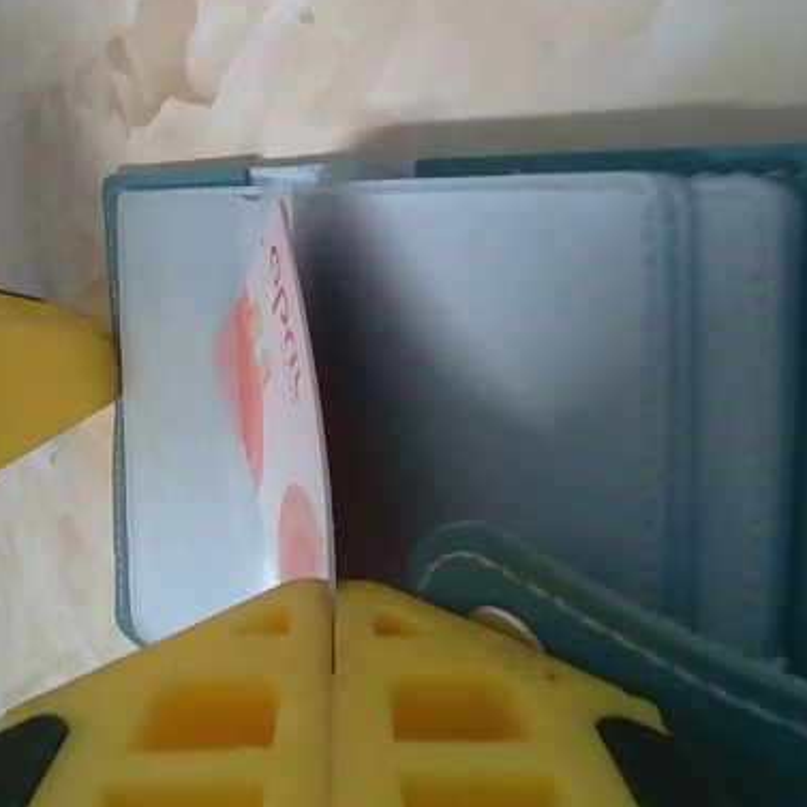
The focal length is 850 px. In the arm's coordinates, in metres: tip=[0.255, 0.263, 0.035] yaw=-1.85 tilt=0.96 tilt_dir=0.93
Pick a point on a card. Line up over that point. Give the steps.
Card: at (292, 405)
Where the gripper would land: (489, 563)
Offset right in the image ≈ -0.016 m
Offset up in the image ≈ 0.020 m
Image right, in the arm's axes = (cos(yaw), sin(yaw)) = (cos(-1.85), sin(-1.85)) = (-0.276, -0.961)
Image up, in the arm's axes = (-sin(yaw), cos(yaw)) = (0.961, -0.276)
Move = offset right × image right + offset up × image up = -0.016 × (-0.276, -0.961) + 0.020 × (0.961, -0.276) = (0.024, 0.010) m
New position = tip + move = (0.255, 0.263) + (0.024, 0.010) = (0.279, 0.273) m
Length of the move = √(0.024² + 0.010²) = 0.026 m
Already lined up (within 0.02 m)? 0.026 ≥ 0.02, so no
